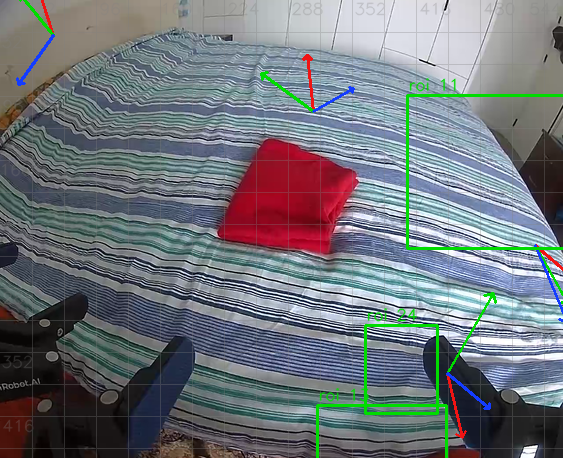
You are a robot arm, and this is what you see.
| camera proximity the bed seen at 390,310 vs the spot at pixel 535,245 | bed seen at 390,310 |
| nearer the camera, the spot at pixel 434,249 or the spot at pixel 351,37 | spot at pixel 434,249 |
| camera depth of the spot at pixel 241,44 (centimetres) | 134.6 |
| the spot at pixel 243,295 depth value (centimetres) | 35.0 |
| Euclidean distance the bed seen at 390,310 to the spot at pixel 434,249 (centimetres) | 16.1 |
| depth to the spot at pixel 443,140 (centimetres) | 70.8 |
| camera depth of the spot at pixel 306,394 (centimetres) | 25.8 |
